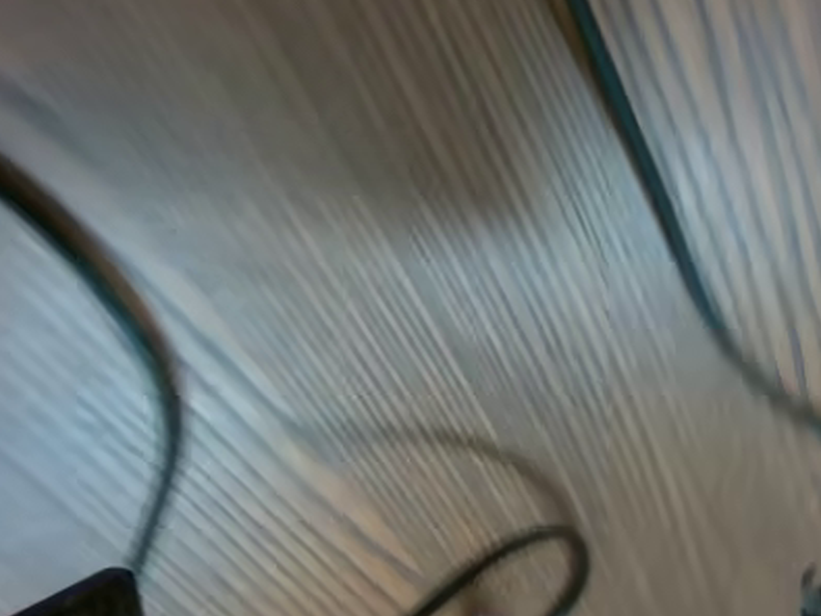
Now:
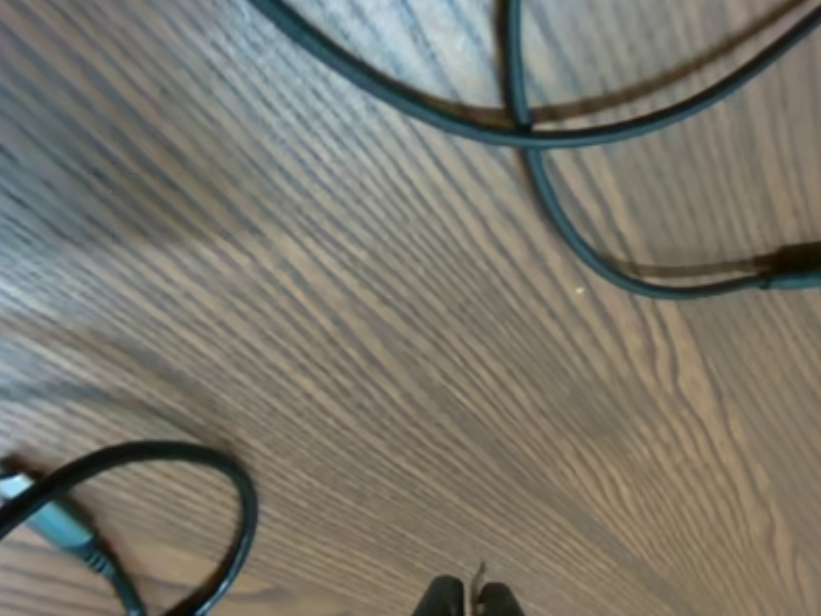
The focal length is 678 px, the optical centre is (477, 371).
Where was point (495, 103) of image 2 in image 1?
out of view
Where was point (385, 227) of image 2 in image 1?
[733, 475]
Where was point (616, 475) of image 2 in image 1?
out of view
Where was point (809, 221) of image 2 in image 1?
out of view
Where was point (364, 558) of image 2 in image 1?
out of view
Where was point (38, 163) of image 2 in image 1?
[560, 398]
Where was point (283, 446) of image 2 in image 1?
[598, 604]
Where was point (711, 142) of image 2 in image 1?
out of view
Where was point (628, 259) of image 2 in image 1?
out of view
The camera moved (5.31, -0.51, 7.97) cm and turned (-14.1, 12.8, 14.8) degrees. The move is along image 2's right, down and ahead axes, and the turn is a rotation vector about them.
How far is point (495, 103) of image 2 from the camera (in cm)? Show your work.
Match in image 1: out of view, so can't triangulate
Depth ≈ 14.6 cm
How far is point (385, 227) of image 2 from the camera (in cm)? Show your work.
Match in image 1: (733, 475)
Lens distortion: small
With the camera's turn undone = (733, 475) rotated by (14.1, -12.8, -14.8) degrees = (568, 261)
Parallax in x = 568 − 385 = 183 px
Pixels from centre = 568 − 477 = 91 px
Depth = (focal length × move right − pixels from centre × move ahead) / parallax = (678 × 5.31 − 91 × 7.97) / 183 = (3600.18 − 725.27) / 183 = 2874.91 / 183 = 15.7 cm
